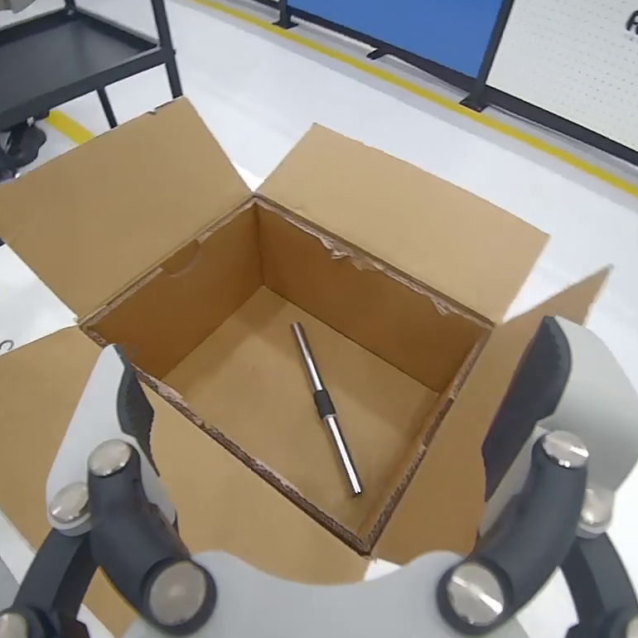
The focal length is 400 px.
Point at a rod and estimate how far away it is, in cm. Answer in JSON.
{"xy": [321, 398], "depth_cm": 45.0}
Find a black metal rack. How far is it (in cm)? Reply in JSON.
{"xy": [5, 76], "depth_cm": 68.4}
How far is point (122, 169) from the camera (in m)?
0.37
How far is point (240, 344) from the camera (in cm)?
50.7
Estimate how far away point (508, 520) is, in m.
0.07
